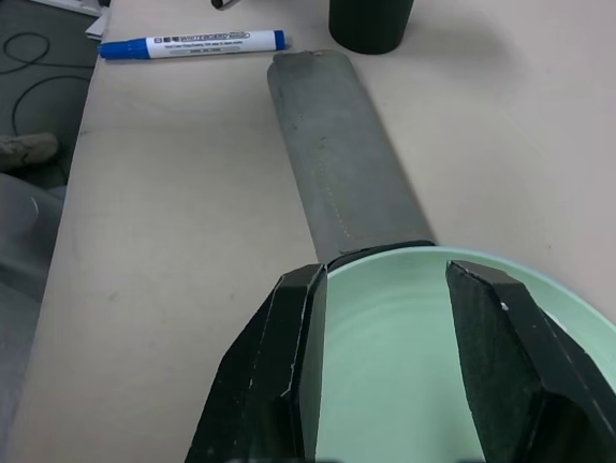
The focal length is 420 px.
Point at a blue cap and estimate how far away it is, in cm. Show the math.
Pixel: (125, 49)
Edge pixels: (98, 48), (146, 48)
Span in pixels = 146 - 98 = 48 px
Physical span ≈ 2.9 cm
Distance = focal length · physical span / span in pixels = 420 · 2.9 / 48 = 25.4 cm
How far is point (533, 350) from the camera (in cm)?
6.5
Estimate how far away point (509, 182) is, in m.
0.238
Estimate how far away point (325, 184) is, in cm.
19.5
